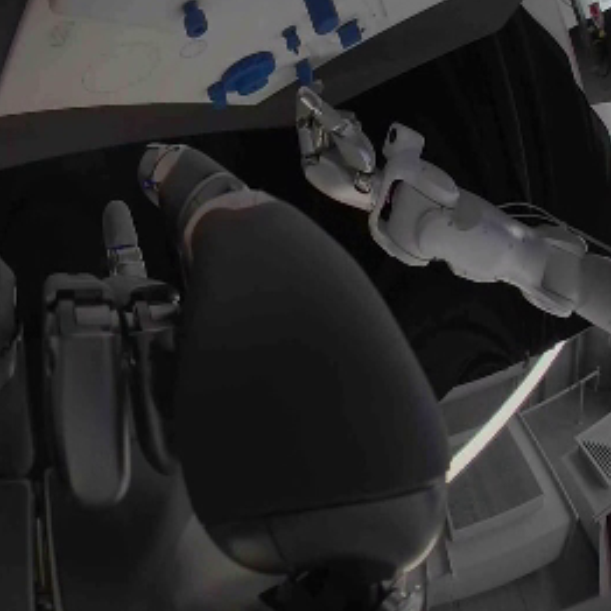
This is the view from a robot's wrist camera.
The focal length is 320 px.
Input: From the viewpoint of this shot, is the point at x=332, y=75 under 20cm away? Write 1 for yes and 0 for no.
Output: 0
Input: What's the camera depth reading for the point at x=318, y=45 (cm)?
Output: Approximately 31.7cm
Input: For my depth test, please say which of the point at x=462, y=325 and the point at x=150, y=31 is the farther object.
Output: The point at x=462, y=325
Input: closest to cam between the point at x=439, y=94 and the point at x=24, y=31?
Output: The point at x=24, y=31
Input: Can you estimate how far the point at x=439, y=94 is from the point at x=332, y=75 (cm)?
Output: Approximately 77.2cm
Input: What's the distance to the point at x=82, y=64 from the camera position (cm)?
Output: Approximately 14.0cm
